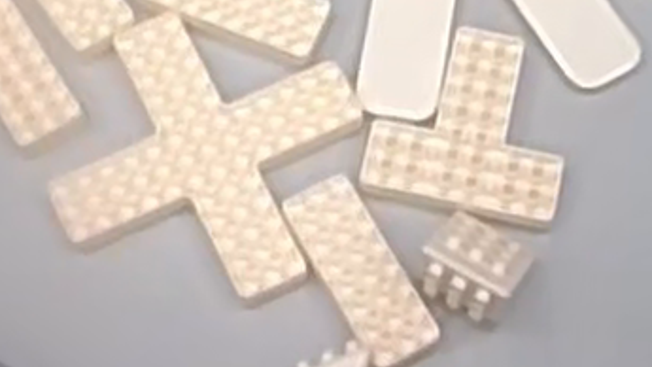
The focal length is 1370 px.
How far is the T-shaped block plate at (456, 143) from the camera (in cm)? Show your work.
Endpoints: (360, 164), (564, 164)
Real size ≈ 6.7 cm
Size in the image = 564 - 360 = 204 px
Distance = focal length × real size / size in the image = 1370 × 6.7 / 204 = 45.0 cm
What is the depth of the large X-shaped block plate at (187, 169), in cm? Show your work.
Endpoints: (48, 185), (307, 270)
Real size ≈ 8.8 cm
Size in the image = √((307 - 48)² + (270 - 185)²) = 273 px
Distance = focal length × real size / size in the image = 1370 × 8.8 / 273 = 44.2 cm
